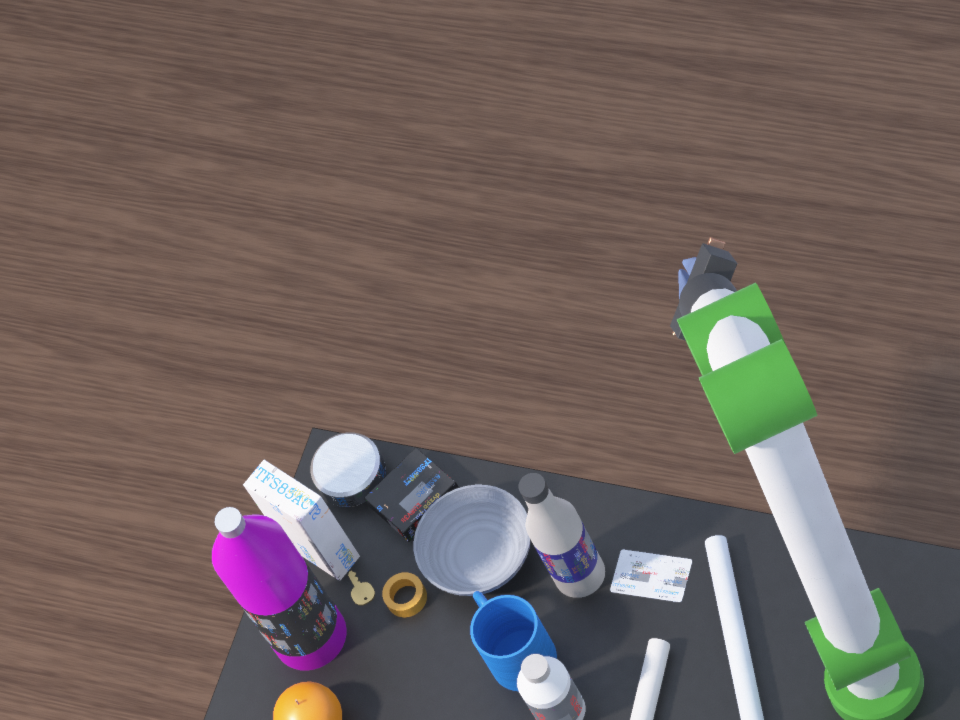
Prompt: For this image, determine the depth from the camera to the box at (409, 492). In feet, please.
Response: 14.3 feet

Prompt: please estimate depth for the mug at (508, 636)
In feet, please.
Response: 14.0 feet

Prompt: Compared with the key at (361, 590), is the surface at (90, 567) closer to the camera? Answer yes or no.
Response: no

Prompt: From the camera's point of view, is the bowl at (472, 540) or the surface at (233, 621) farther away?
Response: the surface at (233, 621)

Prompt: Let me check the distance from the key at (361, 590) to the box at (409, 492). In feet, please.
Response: 0.4 feet

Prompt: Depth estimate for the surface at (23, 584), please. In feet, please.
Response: 18.2 feet

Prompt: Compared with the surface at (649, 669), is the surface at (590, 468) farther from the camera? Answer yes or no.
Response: yes

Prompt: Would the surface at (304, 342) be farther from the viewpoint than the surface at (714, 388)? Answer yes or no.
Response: yes

